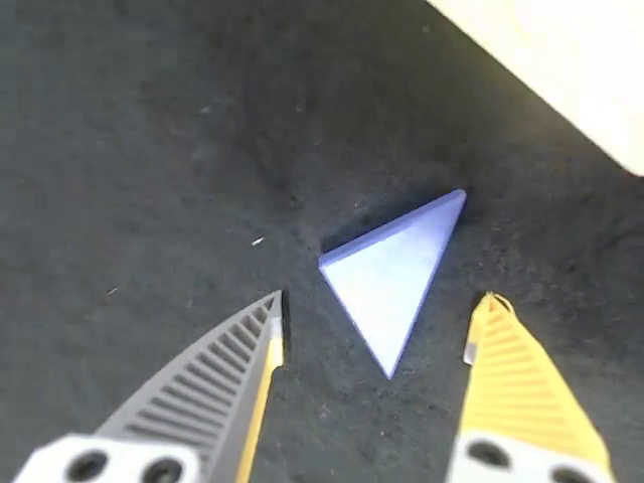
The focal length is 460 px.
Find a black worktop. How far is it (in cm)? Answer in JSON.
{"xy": [152, 151], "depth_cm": 14.7}
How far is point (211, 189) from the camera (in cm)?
14.9
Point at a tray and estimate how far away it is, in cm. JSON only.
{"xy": [564, 60], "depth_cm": 12.0}
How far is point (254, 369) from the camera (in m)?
0.102
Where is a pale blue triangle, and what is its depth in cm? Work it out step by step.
Position in the image: (394, 275)
Edge pixels: (337, 247), (428, 285)
Apparent span = √((428 − 337)² + (285 − 247)²) = 99 px
True span ≈ 3.1 cm
Distance = focal length × true span ÷ apparent span = 460 × 3.1 ÷ 99 = 14.4 cm
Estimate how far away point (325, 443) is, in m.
0.189
